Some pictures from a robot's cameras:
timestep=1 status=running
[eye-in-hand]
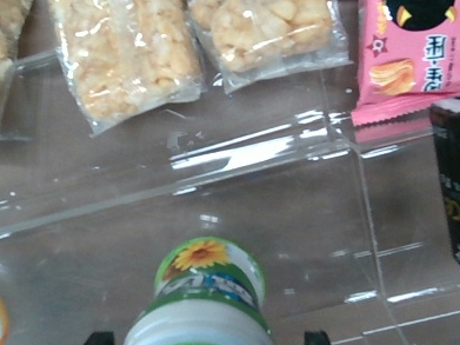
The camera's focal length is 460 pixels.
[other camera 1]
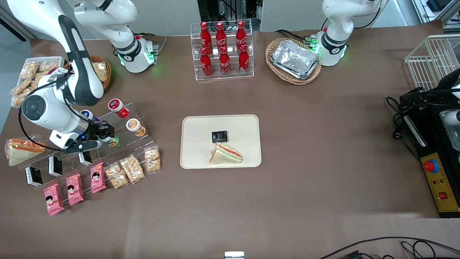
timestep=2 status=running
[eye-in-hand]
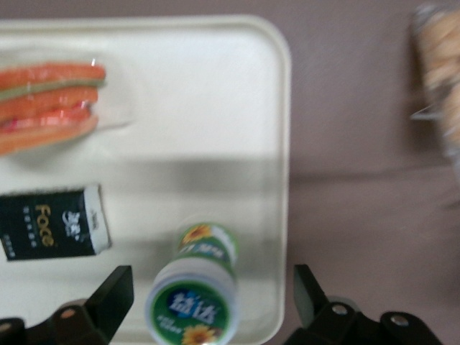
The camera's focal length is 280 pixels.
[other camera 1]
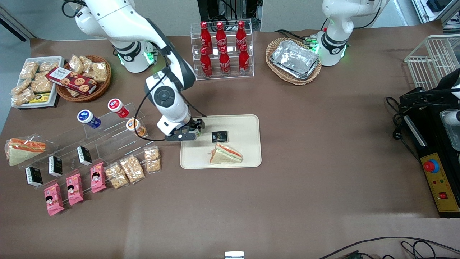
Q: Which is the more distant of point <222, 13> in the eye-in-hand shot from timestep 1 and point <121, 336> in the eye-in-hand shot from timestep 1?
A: point <121, 336> in the eye-in-hand shot from timestep 1
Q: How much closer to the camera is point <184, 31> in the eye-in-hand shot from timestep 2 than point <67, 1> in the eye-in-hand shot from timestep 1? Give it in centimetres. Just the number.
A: 4.6
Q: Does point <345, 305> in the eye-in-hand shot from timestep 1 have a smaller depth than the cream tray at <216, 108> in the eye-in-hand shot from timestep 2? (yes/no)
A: no
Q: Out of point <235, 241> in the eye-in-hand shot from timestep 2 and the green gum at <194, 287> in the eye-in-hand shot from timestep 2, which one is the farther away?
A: point <235, 241> in the eye-in-hand shot from timestep 2
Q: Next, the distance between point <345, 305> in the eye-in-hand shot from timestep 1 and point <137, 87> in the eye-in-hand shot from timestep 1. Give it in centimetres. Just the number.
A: 19.7
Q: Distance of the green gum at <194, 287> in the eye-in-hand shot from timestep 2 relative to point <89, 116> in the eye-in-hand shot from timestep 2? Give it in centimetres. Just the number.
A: 15.0
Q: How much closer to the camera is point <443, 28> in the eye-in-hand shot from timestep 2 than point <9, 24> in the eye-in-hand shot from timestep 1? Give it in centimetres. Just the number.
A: 8.3
